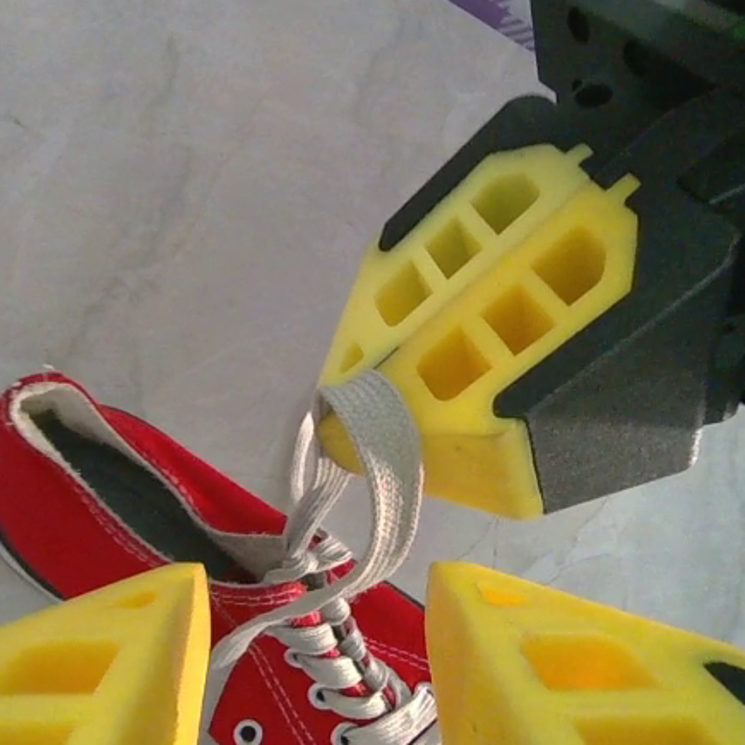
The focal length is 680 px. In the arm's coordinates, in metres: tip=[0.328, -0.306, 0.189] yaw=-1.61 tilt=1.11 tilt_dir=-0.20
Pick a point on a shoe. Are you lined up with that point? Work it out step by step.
Shoe: pixel (100, 499)
Going straight down, the gripper lands at: (166, 736)
Error right in the picture ≈ -0.033 m
Error up in the picture ≈ 0.054 m
Picture right, in the arm's axes = (cos(yaw), sin(yaw)) = (cos(-1.61), sin(-1.61)) = (-0.039, -0.999)
Picture up, in the arm's axes = (-sin(yaw), cos(yaw)) = (0.999, -0.039)
Move = error right × picture right + error up × picture up = -0.033 × (-0.039, -0.999) + 0.054 × (0.999, -0.039) = (0.055, 0.031) m
New position = tip + move = (0.328, -0.306) + (0.055, 0.031) = (0.383, -0.275) m
Length of the move = √(0.055² + 0.031²) = 0.063 m
Lined up (within 0.02 m)? 0.063 ≥ 0.02, so no
